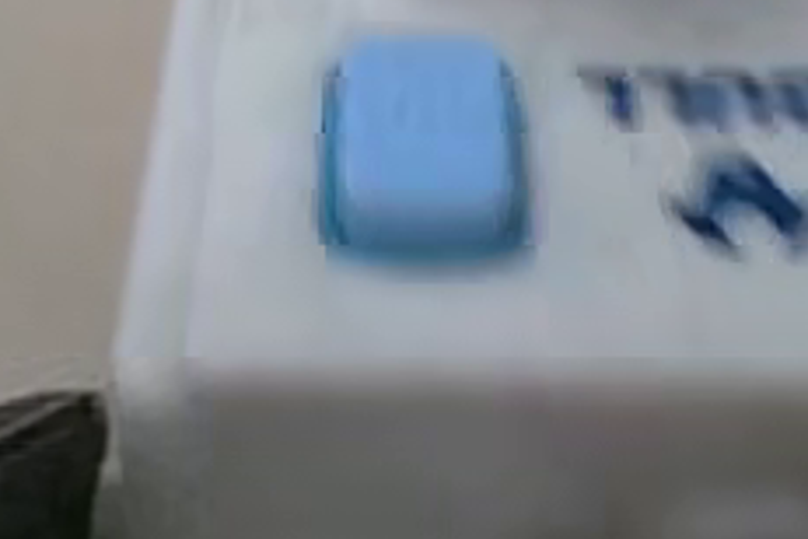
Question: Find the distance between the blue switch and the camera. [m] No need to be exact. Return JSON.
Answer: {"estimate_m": 0.09}

